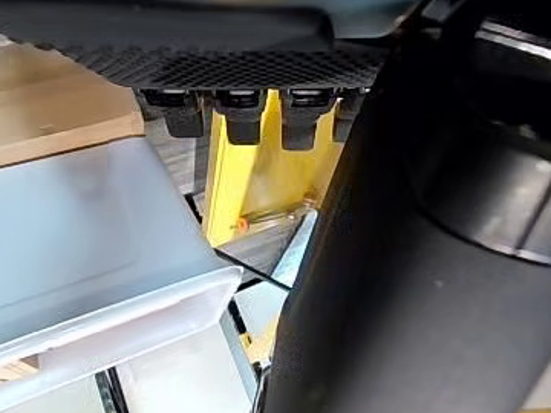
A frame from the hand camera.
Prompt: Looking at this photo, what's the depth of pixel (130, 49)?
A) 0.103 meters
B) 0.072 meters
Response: B

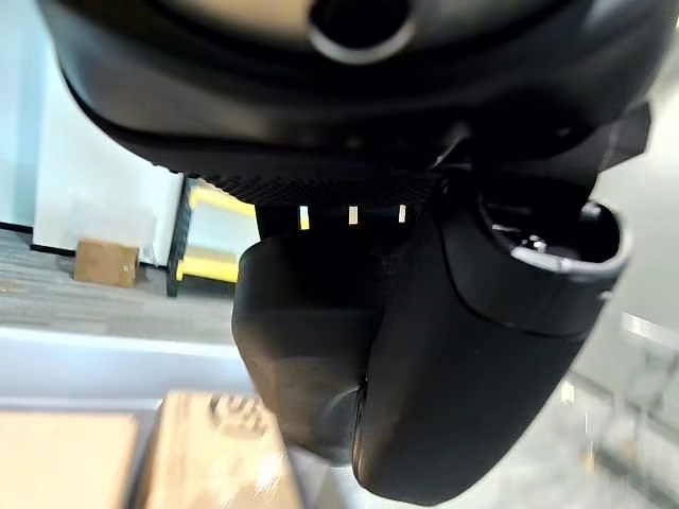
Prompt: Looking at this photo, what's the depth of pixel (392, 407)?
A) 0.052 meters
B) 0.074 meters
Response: B

